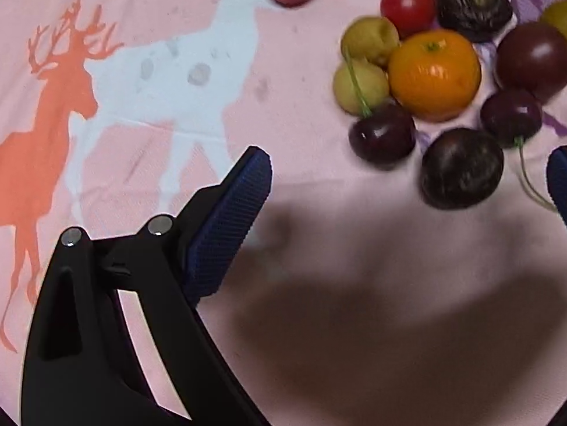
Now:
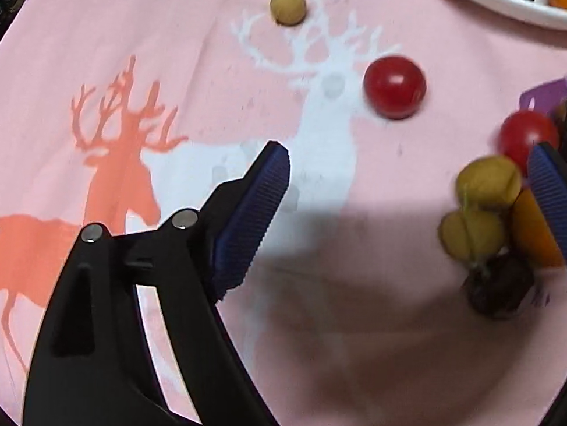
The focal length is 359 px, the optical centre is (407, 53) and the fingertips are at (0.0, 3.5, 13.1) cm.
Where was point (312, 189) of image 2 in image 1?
[221, 64]
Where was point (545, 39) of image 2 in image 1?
out of view
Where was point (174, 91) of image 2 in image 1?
[114, 11]
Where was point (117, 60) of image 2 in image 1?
out of view
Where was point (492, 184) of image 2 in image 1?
[368, 35]
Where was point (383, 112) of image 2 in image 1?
[281, 1]
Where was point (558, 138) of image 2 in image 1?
[436, 7]
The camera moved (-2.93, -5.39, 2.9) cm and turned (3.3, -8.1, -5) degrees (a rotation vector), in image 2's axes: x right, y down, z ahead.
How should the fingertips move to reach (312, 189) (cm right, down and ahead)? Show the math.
In image 1: (221, 64)
Lens distortion: too large to triangulate
Depth by eye ≈ 15.4 cm
Right of the camera ≈ -4.4 cm
Down from the camera ≈ 6.3 cm
From the fingertips = (right, down, depth) − fingertips = (-4.4, 6.3, 15.4) − (0.0, 3.5, 13.1) = (-4.4, 2.8, 2.3) cm
If I closed now, would that point be between the fingertips? no
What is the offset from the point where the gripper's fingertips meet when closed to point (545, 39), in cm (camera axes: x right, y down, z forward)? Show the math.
In image 1: out of view, so can't triangulate
Depth by eye ≈ 22.5 cm
Right of the camera ≈ 9.1 cm
Down from the camera ≈ -0.9 cm
From the fingertips = (right, down, depth) − fingertips = (9.1, -0.9, 22.5) − (0.0, 3.5, 13.1) = (9.1, -4.4, 9.4) cm
If I closed now, would that point be between the fingertips? no
